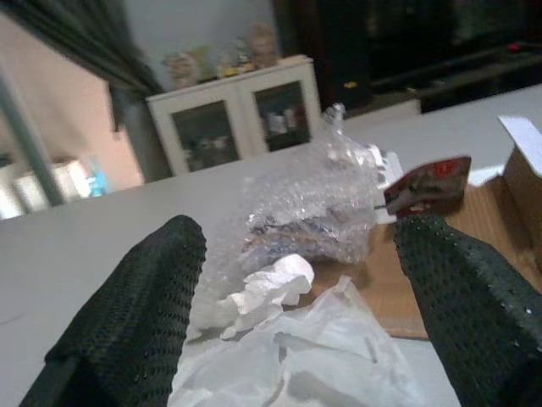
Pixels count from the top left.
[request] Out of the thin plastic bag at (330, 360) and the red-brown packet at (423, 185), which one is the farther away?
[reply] My answer is the red-brown packet.
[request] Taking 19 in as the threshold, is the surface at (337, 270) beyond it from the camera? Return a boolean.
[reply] false
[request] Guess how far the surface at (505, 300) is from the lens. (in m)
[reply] The depth is 0.061 m.
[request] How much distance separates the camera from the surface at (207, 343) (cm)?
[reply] Depth: 22.7 cm.
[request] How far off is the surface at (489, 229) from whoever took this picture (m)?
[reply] Close to 0.250 m.
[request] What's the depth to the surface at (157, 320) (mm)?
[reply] The camera is 68 mm from the surface at (157, 320).
